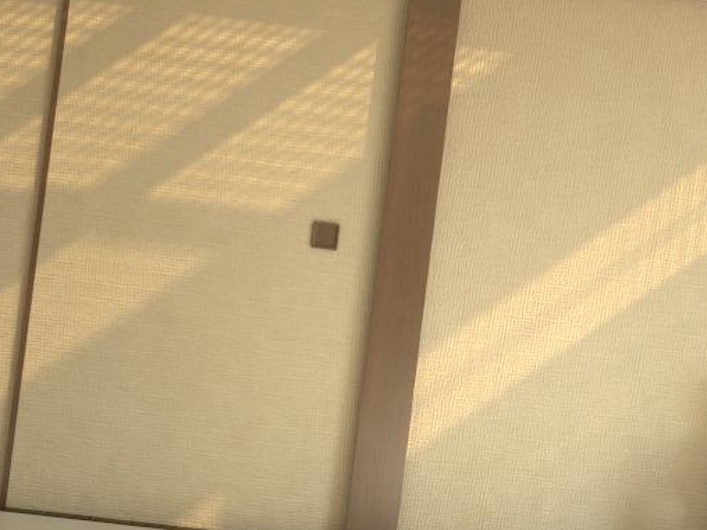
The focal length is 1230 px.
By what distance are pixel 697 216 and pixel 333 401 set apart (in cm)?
156

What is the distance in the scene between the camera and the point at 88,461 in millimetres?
4725

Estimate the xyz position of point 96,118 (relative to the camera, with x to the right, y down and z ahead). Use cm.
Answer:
(-96, -55, 469)

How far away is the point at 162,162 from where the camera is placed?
4.69 m

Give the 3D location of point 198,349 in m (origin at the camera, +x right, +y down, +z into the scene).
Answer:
(-0.58, 0.32, 4.70)

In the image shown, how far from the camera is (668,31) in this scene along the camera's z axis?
4630 mm

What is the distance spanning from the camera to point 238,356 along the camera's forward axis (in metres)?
4.70

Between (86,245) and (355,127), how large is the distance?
1102 millimetres

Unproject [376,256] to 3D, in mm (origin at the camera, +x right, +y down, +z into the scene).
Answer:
(88, -32, 4683)

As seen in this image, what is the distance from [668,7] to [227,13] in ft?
5.51

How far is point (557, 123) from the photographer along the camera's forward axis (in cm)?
465

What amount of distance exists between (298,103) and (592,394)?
157 centimetres

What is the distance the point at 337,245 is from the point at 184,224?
58cm

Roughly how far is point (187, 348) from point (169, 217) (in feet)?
1.63

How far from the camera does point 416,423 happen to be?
15.4ft

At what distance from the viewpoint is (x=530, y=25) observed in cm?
464

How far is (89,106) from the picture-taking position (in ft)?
15.4

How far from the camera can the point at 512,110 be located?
465cm
